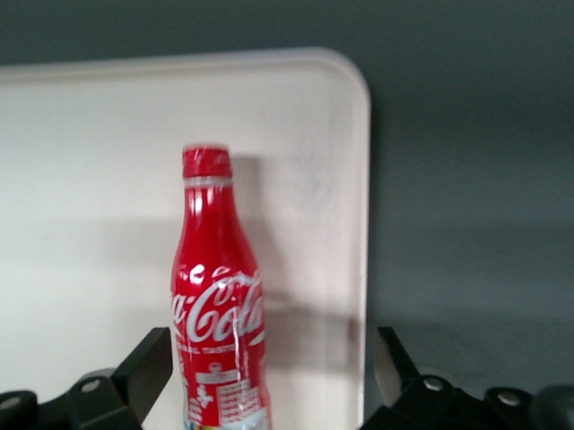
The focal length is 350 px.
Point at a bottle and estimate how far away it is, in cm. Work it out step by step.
Position in the image: (216, 282)
Edge pixels: (171, 291), (261, 285)
Size in the image = √((261 - 171)² + (291 - 285)²) = 90 px
Real size ≈ 4.6 cm
Distance = focal length · real size / size in the image = 350 · 4.6 / 90 = 17.9 cm
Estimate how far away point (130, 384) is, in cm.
10.7
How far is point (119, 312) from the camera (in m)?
0.247
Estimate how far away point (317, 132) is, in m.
0.216
